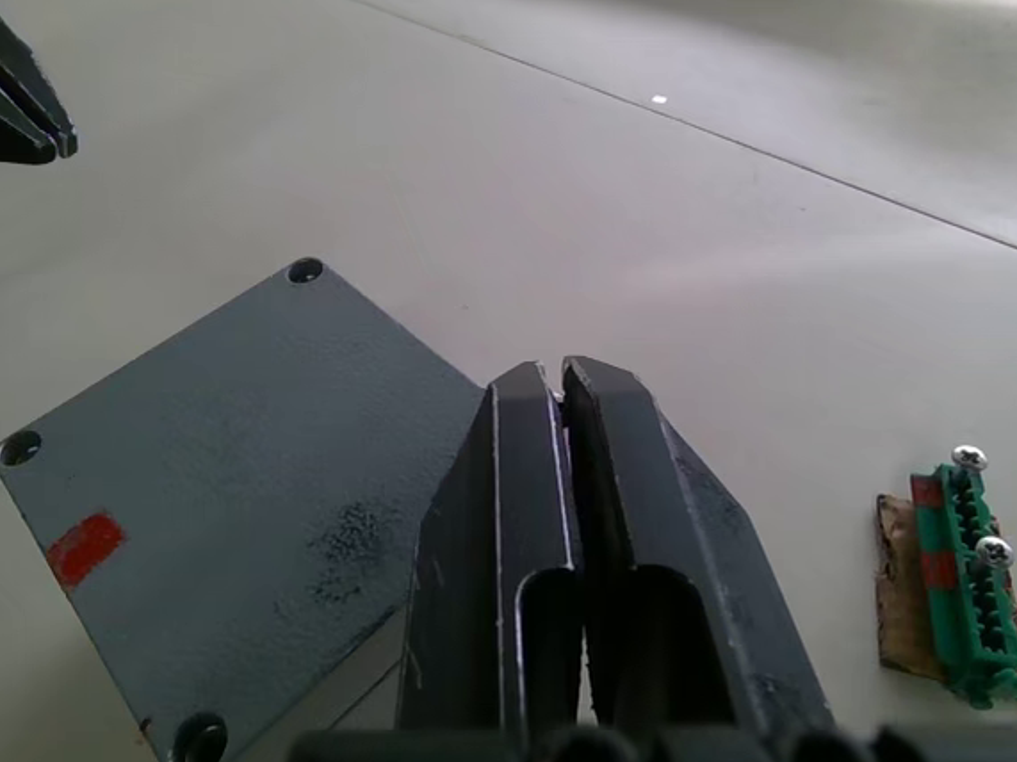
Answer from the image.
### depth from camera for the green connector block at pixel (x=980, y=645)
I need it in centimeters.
12.8 cm.

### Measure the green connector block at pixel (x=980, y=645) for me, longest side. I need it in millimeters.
48 mm.

